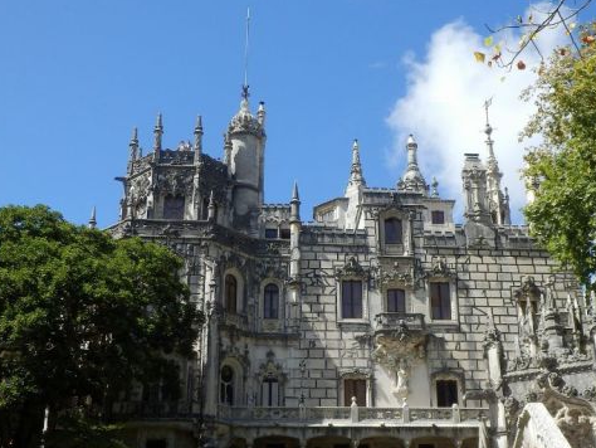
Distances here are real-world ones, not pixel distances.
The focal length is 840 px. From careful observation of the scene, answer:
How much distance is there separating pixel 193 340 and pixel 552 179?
1403cm

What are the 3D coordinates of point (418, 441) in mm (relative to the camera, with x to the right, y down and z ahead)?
(4812, 8703, 33017)

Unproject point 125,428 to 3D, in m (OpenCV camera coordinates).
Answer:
(-6.35, 7.52, 30.92)

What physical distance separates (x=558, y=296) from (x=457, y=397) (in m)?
6.73

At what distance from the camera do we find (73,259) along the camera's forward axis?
27.1 metres

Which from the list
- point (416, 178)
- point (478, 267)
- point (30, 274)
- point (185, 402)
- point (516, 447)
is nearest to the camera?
point (516, 447)

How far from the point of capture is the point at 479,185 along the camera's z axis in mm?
52754

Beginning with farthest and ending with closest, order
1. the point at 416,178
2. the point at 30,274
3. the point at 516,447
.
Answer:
the point at 416,178, the point at 30,274, the point at 516,447

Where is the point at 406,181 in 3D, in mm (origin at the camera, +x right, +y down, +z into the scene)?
(6686, -2585, 51174)

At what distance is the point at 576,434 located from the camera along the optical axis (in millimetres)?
28510

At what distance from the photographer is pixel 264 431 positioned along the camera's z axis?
32502mm

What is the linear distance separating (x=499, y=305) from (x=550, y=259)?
361 cm

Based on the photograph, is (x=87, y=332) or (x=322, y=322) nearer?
(x=87, y=332)

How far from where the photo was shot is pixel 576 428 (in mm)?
28625

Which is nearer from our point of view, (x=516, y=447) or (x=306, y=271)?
(x=516, y=447)

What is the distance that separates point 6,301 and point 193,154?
48.4ft

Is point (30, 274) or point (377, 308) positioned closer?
point (30, 274)

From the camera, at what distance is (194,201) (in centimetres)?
3732

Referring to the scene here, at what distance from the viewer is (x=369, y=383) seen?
116 feet

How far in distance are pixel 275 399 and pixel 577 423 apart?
1272 centimetres

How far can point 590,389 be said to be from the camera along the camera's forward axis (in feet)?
95.7

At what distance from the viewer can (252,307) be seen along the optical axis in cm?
3673

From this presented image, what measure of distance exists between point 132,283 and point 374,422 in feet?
36.9
